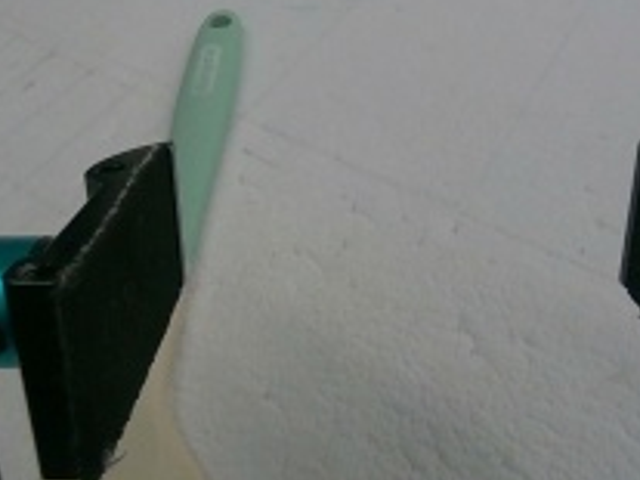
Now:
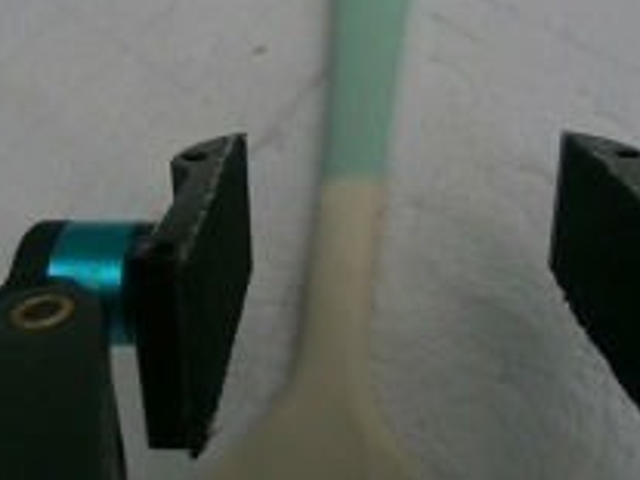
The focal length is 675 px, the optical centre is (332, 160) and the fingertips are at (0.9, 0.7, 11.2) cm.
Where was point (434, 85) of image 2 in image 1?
[240, 197]
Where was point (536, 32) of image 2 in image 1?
[316, 157]
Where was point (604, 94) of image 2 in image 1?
[359, 197]
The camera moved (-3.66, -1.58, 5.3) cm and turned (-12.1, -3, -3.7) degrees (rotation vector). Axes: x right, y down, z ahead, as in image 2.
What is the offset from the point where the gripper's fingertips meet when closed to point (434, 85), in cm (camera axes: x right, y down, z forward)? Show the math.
In image 1: (240, 197)
Lens distortion: small
Corrected for the turn = (240, 197) rotated by (12.1, 3, 3.7) degrees = (277, 49)
Shift in x = 277 − 434 = -157 px
Pixels from centre = 277 − 332 = -55 px
Depth = (focal length × move right − pixels from centre × move ahead) ÷ shift = (675 × (-3.66) − (-55) × 5.3) ÷ (-157) = (-2470.5 − (-291.5)) ÷ (-157) = -2179 ÷ (-157) = 13.9 cm
Right of the camera = (x − centre x) × depth ÷ focal length = (434 − 332) × 13.9 ÷ 675 = 2.1 cm
Down from the camera = (y − centre y) × depth ÷ focal length = (85 − 160) × 13.9 ÷ 675 = -1.5 cm
Offset = (right, down, depth) − fingertips = (2.1, -1.5, 13.9) − (0.9, 0.7, 11.2) = (1.2, -2.2, 2.7) cm
Between the fingers? no
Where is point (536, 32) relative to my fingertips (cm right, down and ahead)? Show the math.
In image 1: (316, 157)
Lens distortion: small
Corrected for the turn = (316, 157) rotated by (12.1, 3, 3.7) degrees = (356, 12)
Shift in x = 356 − 536 = -180 px
Pixels from centre = 356 − 332 = 24 px
Depth = (focal length × move right − pixels from centre × move ahead) ÷ shift = (675 × (-3.66) − 24 × 5.3) ÷ (-180) = (-2470.5 − 127.2) ÷ (-180) = -2597.7 ÷ (-180) = 14.4 cm
Right of the camera = (x − centre x) × depth ÷ focal length = (536 − 332) × 14.4 ÷ 675 = 4.4 cm
Down from the camera = (y − centre y) × depth ÷ focal length = (32 − 160) × 14.4 ÷ 675 = -2.7 cm
Offset = (right, down, depth) − fingertips = (4.4, -2.7, 14.4) − (0.9, 0.7, 11.2) = (3.5, -3.4, 3.2) cm
Between the fingers? no
